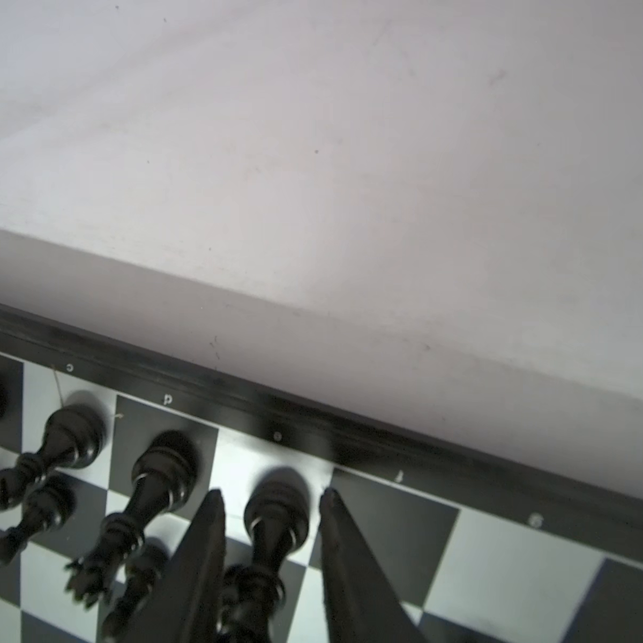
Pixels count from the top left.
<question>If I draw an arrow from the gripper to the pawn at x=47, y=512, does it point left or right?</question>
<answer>left</answer>
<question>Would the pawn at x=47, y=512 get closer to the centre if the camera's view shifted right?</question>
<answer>no</answer>
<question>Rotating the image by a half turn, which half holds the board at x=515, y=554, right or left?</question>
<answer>left</answer>
